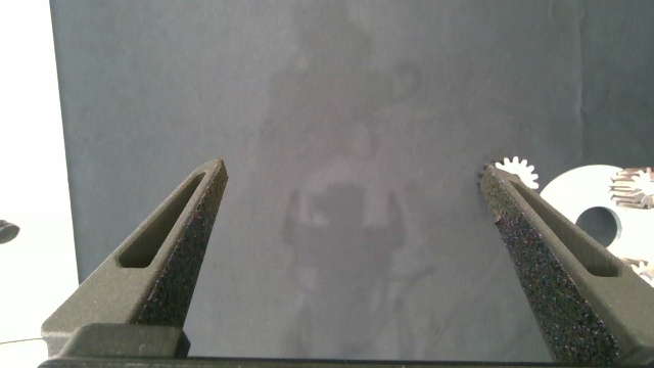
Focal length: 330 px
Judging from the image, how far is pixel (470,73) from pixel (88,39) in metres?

0.441 m

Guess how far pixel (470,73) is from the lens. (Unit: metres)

0.370 m

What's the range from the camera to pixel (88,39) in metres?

0.382 m

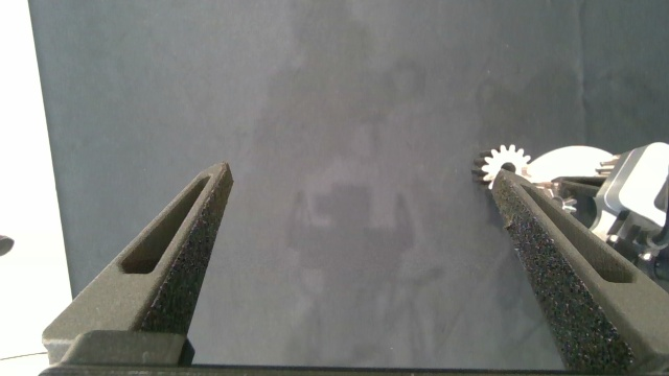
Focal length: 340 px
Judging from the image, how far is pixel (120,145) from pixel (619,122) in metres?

0.550 m

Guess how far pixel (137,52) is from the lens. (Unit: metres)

0.375 m

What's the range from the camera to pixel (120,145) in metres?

0.377 m

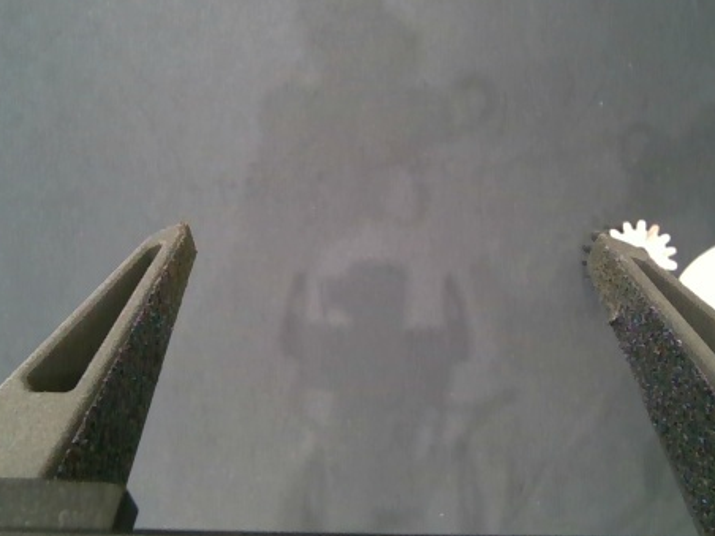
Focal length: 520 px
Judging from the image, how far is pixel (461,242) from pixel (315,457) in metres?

0.191 m

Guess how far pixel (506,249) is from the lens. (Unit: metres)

0.376 m

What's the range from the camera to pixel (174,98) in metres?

0.375 m

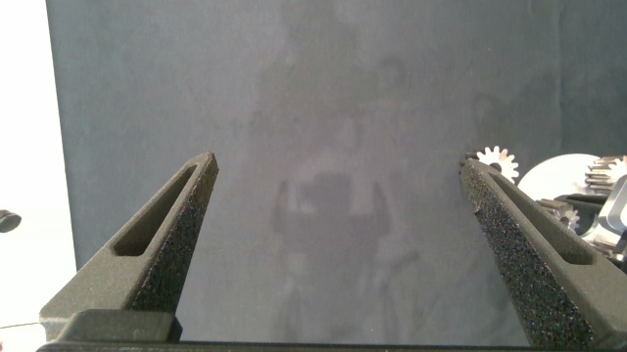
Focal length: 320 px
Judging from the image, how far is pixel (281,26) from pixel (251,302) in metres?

0.330 m

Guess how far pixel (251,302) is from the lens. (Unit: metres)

0.380 m

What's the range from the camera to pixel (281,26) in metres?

0.373 m

